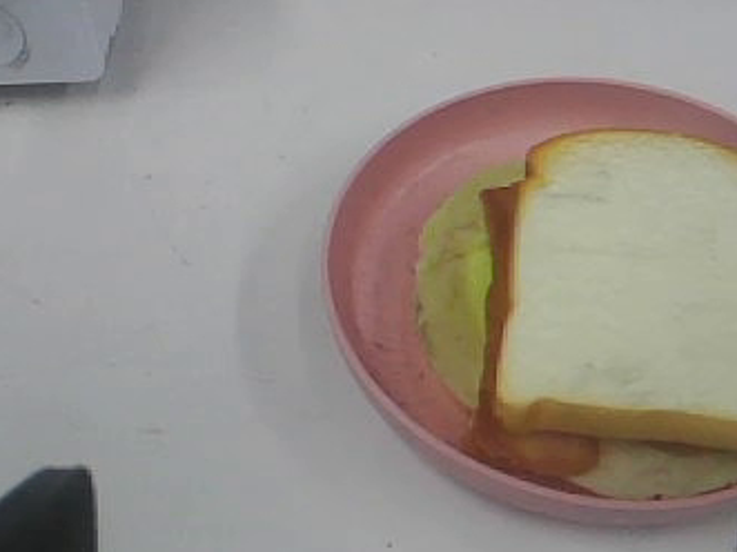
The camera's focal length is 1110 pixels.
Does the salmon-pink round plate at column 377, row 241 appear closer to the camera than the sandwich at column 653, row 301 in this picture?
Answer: No
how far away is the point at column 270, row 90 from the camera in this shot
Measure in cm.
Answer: 53.3 cm
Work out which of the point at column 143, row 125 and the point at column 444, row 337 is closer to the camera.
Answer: The point at column 444, row 337
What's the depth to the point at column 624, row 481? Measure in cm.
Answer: 36.9 cm
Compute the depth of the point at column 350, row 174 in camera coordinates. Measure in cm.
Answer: 44.8 cm
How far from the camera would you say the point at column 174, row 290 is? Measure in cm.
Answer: 45.5 cm
